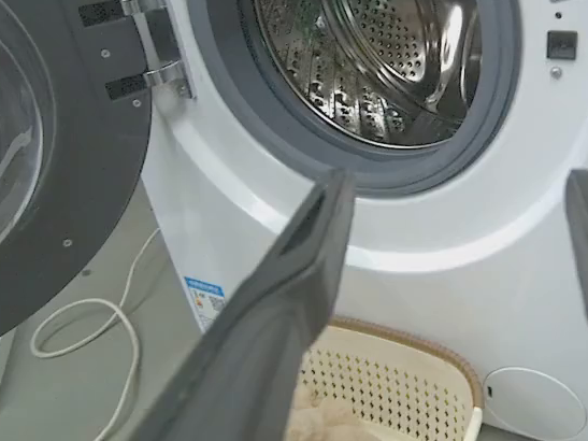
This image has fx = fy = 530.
> What distance is the surface at (x=434, y=233) from the camera at? [metres] Just the number.
0.517
> What distance is the surface at (x=108, y=438) from the camera at? [metres] Just the number.
0.793
> What distance is the surface at (x=522, y=129) from the camera at? [metres] Just the number.
0.404
> What distance is the surface at (x=74, y=427) from the camera at? [metres] Just the number.
0.830
> What distance is the surface at (x=59, y=53) from the camera at? [metres] Just the number.
0.532
> What distance is the surface at (x=168, y=240) from the camera at? [metres] Just the number.
0.770
> Find the distance between the surface at (x=281, y=5) and the camera. [metres] Just the number.
0.616
